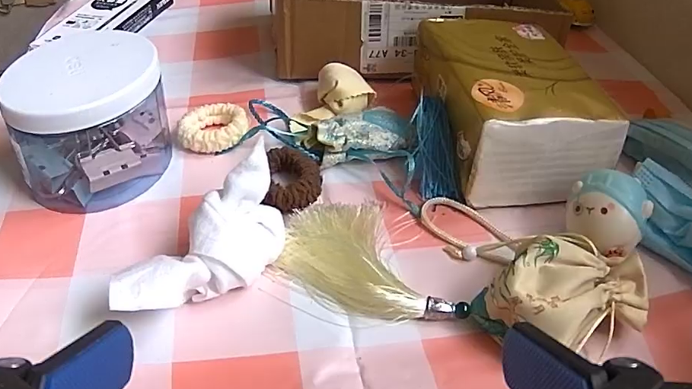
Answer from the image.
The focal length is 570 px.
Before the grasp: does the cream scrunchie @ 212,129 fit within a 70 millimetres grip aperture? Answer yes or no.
yes
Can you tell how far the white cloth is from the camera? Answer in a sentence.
The range from the camera to the white cloth is 259 millimetres.
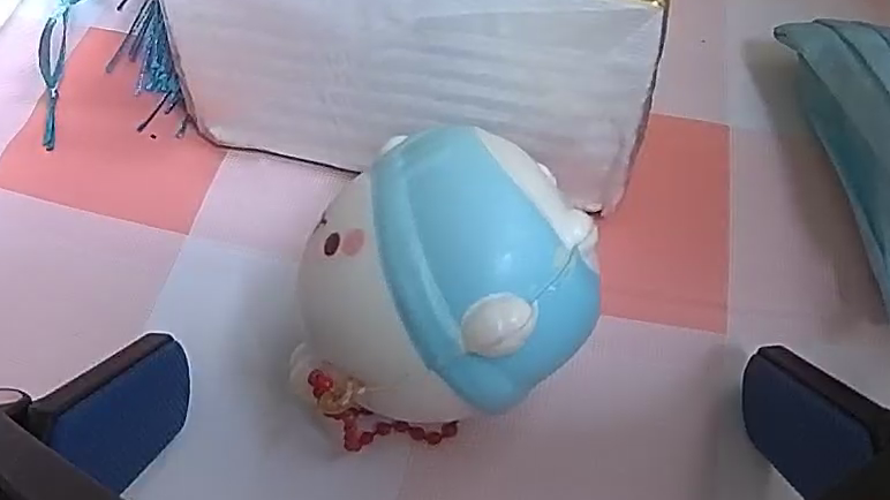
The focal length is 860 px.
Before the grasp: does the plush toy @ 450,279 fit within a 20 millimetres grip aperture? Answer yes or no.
no
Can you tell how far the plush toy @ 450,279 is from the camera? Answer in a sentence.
The range from the camera to the plush toy @ 450,279 is 121 millimetres.
